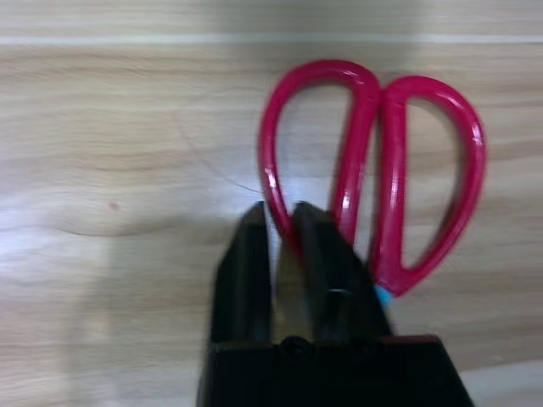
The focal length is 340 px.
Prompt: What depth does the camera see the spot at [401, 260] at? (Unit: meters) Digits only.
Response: 0.125

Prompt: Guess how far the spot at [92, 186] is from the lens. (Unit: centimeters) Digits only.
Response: 13.3

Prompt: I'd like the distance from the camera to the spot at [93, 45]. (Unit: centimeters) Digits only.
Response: 13.7

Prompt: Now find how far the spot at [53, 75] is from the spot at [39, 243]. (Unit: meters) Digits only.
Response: 0.069

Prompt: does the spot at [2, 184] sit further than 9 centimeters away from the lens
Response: yes

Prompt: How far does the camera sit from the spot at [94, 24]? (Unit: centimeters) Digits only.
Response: 13.8

